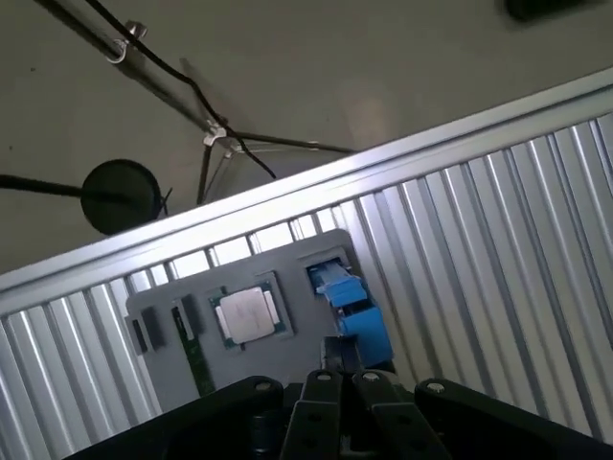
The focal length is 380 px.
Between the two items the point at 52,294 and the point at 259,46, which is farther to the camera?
the point at 259,46

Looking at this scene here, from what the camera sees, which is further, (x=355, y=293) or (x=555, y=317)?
(x=555, y=317)

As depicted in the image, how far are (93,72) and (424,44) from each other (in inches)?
39.65

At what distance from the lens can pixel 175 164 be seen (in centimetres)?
112.9

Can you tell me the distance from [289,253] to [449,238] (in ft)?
0.476

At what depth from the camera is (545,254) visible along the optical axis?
1.116ft

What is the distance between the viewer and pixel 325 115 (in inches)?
44.46

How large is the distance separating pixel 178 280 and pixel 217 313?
4.8cm

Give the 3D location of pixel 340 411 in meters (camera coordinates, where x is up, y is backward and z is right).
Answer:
(-0.044, -0.095, 0.009)

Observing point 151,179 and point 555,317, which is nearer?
point 555,317

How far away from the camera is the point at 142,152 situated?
44.51 inches

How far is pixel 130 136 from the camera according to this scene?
1.132 m

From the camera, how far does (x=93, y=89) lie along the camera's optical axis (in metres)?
1.139

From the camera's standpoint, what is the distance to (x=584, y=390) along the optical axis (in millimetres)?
339

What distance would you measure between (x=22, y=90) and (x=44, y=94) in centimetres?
6.9

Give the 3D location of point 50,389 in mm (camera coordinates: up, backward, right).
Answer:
(-140, -339, -231)

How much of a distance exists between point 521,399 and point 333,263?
21.3cm

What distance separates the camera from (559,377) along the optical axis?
0.339 meters

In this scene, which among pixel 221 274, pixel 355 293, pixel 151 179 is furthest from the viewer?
pixel 151 179

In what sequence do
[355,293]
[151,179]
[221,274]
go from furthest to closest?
[151,179], [221,274], [355,293]

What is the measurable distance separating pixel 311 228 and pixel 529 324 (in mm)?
215

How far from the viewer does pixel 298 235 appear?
1.129 ft

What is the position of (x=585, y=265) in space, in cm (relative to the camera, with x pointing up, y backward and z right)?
(-2.8, -33.9, 25.3)
